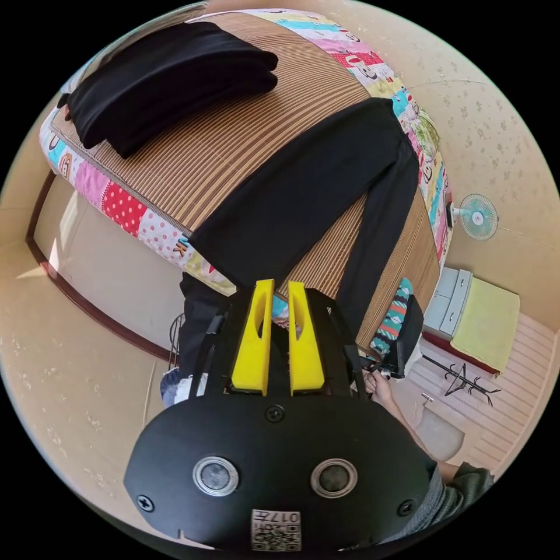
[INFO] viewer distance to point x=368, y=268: 19.2 inches
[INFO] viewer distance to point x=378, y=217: 17.5 inches
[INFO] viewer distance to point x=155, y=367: 29.6 inches
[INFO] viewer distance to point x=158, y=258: 31.7 inches
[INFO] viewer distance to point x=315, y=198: 12.8 inches
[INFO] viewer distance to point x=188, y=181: 9.2 inches
